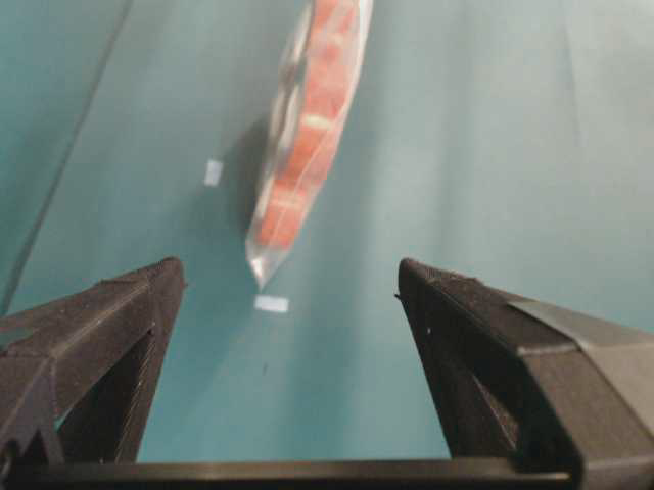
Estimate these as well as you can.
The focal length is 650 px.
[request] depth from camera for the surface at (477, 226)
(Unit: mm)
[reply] 382 mm
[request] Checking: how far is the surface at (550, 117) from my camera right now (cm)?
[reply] 44.5 cm
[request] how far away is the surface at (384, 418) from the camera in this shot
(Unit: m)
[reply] 0.313 m
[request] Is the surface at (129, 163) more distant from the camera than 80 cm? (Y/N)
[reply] N
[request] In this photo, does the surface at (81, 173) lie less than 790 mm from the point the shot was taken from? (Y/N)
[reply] Y
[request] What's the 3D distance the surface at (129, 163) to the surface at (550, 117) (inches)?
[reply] 11.1 in
